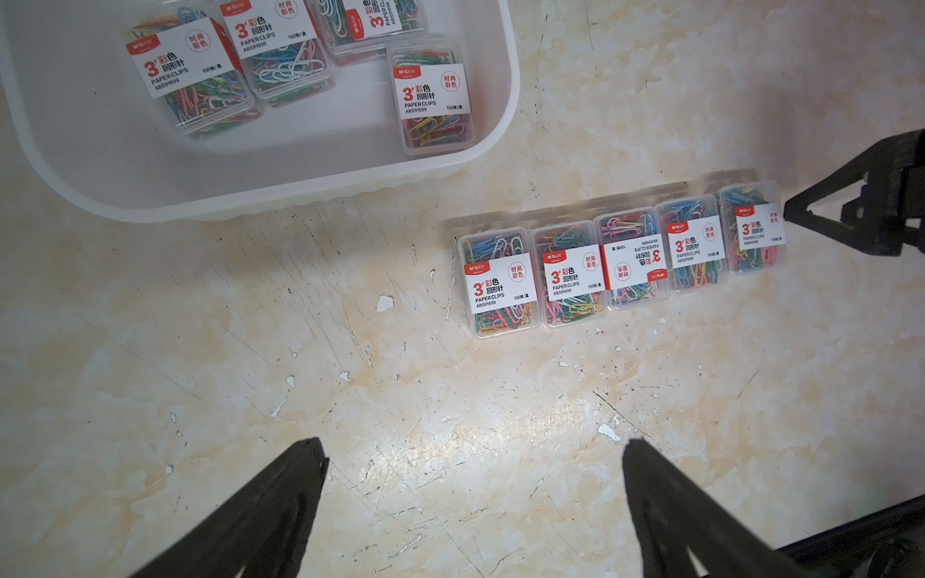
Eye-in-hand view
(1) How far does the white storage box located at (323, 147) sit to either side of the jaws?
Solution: About 0.100 meters left.
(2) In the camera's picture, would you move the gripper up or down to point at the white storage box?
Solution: Shift up, then it points at the white storage box.
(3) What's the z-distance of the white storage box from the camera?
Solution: 0.227 meters.
